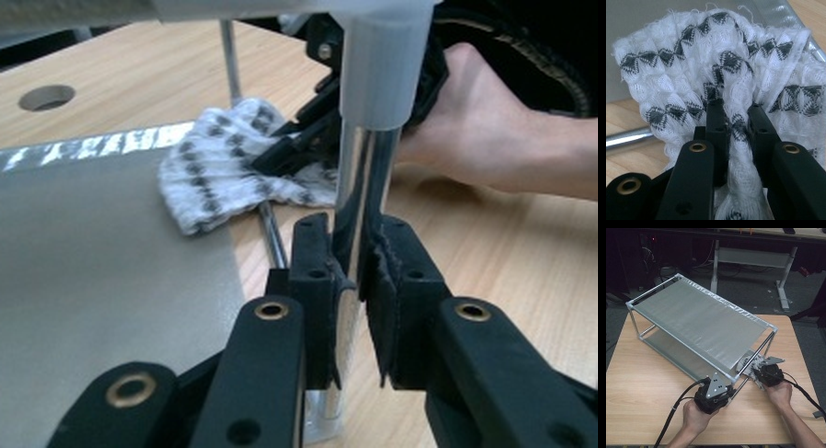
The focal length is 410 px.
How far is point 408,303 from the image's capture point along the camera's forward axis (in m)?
0.07

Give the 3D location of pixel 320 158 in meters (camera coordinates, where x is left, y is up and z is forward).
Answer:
(-0.014, 0.042, 0.257)

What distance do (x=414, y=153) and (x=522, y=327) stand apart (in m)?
0.11

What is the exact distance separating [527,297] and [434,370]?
192 millimetres

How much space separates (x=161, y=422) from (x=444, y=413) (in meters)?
0.05

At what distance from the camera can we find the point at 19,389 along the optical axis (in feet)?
0.65

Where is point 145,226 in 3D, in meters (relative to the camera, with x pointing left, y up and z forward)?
(0.102, -0.002, 0.271)

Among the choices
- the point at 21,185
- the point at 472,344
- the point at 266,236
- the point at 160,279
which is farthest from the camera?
the point at 21,185

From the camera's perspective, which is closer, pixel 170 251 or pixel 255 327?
pixel 255 327

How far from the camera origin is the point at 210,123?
293 mm

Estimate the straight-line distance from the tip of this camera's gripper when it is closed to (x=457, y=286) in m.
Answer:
0.15

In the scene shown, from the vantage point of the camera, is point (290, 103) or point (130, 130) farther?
point (290, 103)

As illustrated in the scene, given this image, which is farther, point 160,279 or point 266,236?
point 266,236

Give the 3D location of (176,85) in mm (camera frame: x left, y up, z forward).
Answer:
(122, 139, 406)

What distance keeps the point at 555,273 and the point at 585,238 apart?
0.144 feet

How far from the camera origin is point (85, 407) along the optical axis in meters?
0.05

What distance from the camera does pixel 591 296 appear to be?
233 millimetres

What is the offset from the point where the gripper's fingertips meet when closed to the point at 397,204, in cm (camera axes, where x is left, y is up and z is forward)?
(-5.7, 2.1, 17.5)

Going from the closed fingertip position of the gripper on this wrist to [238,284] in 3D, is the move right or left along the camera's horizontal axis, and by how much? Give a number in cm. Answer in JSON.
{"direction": "left", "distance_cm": 4.9}

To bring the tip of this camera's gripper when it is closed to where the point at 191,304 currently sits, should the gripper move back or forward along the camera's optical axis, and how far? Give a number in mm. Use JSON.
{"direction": "forward", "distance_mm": 119}

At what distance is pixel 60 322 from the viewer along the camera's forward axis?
223 mm

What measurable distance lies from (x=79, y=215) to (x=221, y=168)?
102mm

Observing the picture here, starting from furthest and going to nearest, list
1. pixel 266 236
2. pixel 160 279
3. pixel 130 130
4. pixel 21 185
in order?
pixel 130 130 → pixel 21 185 → pixel 266 236 → pixel 160 279

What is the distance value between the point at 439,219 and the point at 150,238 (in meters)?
0.19

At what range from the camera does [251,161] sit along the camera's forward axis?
283 millimetres

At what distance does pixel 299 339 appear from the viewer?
64 mm

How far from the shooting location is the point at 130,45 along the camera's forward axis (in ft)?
1.54
